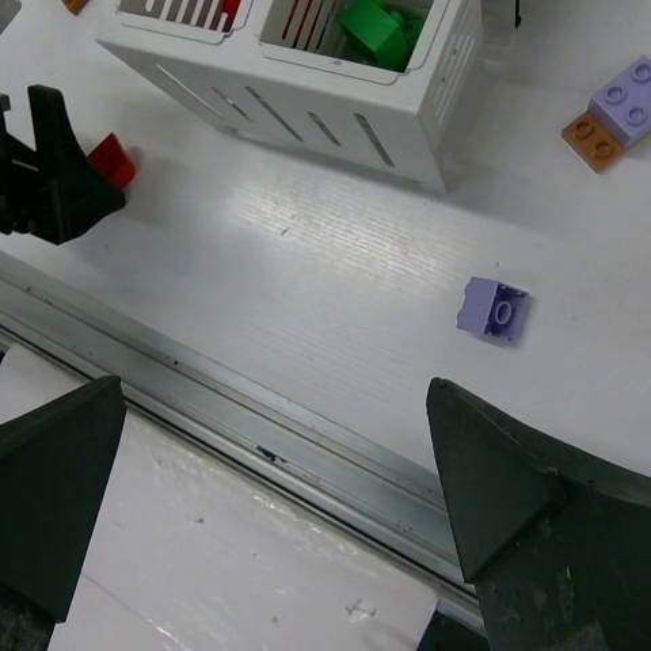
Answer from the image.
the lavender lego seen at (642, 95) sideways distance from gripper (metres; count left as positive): -0.19
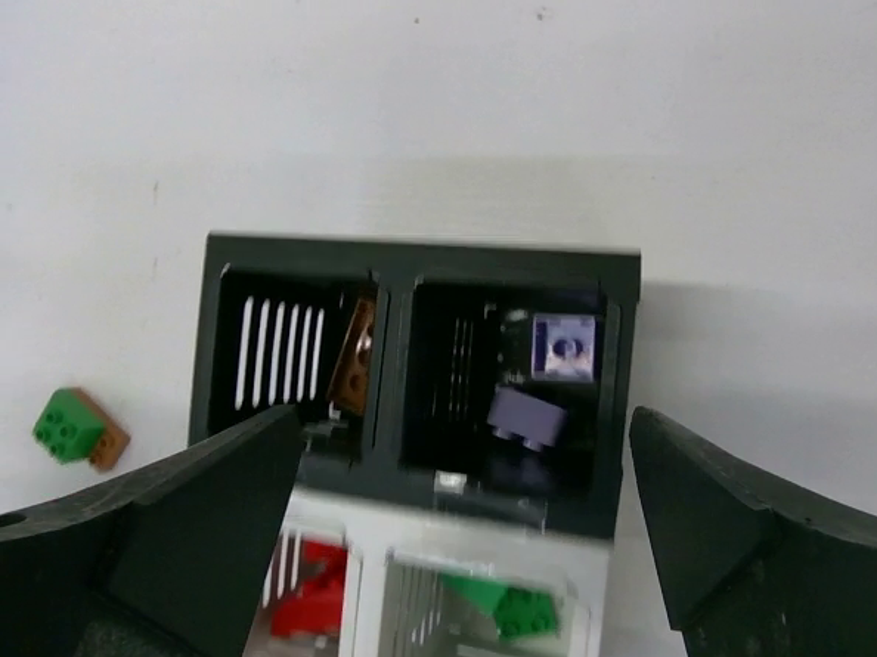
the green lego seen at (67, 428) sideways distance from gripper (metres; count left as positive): 0.29
